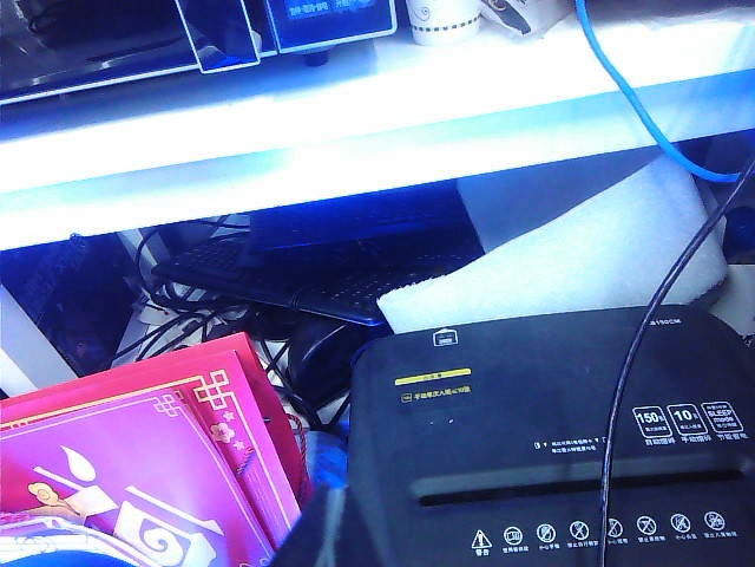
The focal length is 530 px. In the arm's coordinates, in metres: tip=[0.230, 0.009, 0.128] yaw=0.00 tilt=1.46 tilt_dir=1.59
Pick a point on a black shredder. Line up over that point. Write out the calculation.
Black shredder: at (555, 438)
Going straight down, the gripper lands: below the image
Gap right in the image ~ 0.088 m
Gap up in the image ~ 0.192 m
Image right, in the arm's axes = (cos(yaw), sin(yaw)) = (cos(0.00), sin(0.00)) = (1.000, 0.000)
Image up, in the arm's axes = (-sin(yaw), cos(yaw)) = (0.000, 1.000)
Move = gap right * image right + gap up * image up = 0.088 * (1.000, 0.000) + 0.192 * (0.000, 1.000) = (0.088, 0.192) m
Target = tip + move = (0.230, 0.009) + (0.088, 0.192) = (0.318, 0.201) m
Distance to move = sqrt(0.088**2 + 0.192**2) = 0.211 m
Lined up to begin with (within 0.02 m)? 0.211 >= 0.02, so no
